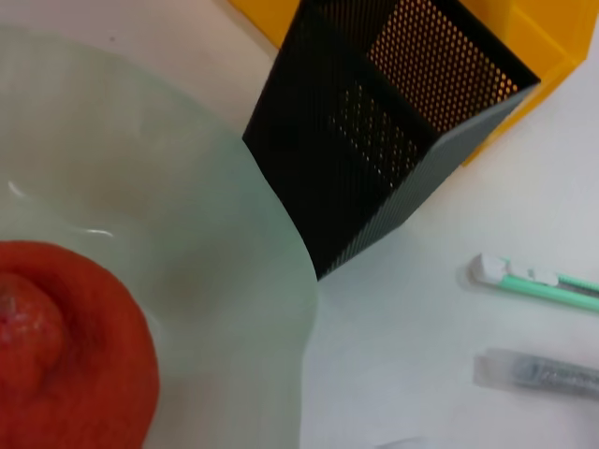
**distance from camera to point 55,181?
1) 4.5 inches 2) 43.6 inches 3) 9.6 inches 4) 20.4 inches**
3) 9.6 inches

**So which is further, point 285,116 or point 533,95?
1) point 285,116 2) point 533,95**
2) point 533,95

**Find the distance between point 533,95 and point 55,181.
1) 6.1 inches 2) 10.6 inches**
2) 10.6 inches

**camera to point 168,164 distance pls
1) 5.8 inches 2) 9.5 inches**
2) 9.5 inches

